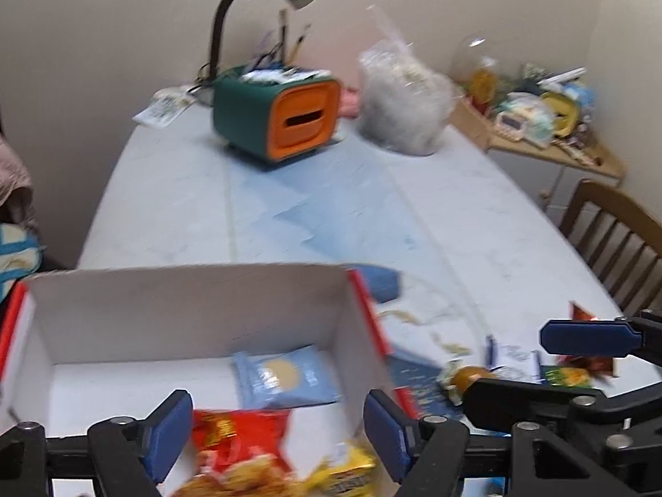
Q: Would the white cardboard box at x=90, y=347 get closer to the centre if the camera's view shifted right? Answer in JSON.
A: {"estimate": "no"}
Q: Is the part of the white cardboard box at x=90, y=347 lost if only the left half of the frame is kept? Answer in JSON.
A: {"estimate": "no"}
